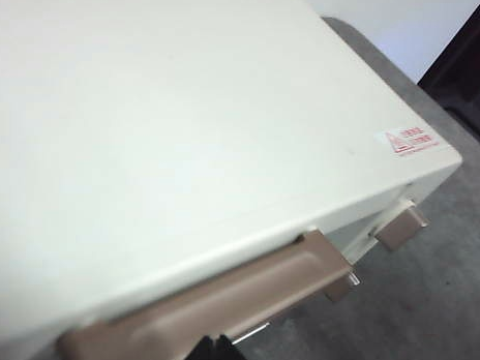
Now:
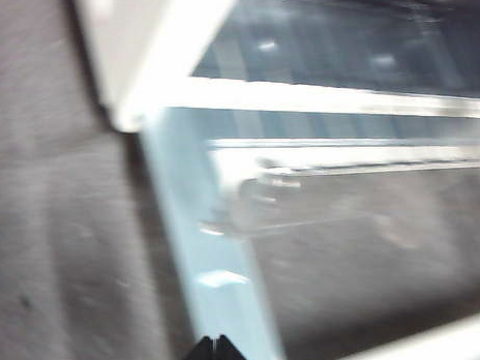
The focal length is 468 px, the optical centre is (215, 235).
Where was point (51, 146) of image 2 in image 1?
out of view
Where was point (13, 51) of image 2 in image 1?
out of view
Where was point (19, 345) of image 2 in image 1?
out of view
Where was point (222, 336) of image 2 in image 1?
on the gripper
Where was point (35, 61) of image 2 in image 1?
out of view
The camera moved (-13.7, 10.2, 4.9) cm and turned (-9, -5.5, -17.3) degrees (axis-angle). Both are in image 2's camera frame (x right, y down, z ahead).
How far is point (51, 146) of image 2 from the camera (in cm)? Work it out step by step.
In image 1: out of view, so can't triangulate
Estimated depth ≈ 22.2 cm
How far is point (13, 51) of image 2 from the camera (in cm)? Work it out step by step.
In image 1: out of view, so can't triangulate
Estimated depth ≈ 23.3 cm
